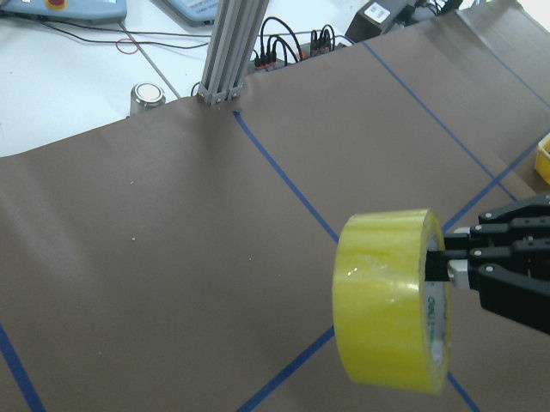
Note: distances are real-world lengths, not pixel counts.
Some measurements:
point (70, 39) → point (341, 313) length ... 0.752 m.
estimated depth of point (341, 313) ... 0.246 m.
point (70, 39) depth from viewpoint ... 0.739 m.
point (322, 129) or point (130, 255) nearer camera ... Point (130, 255).
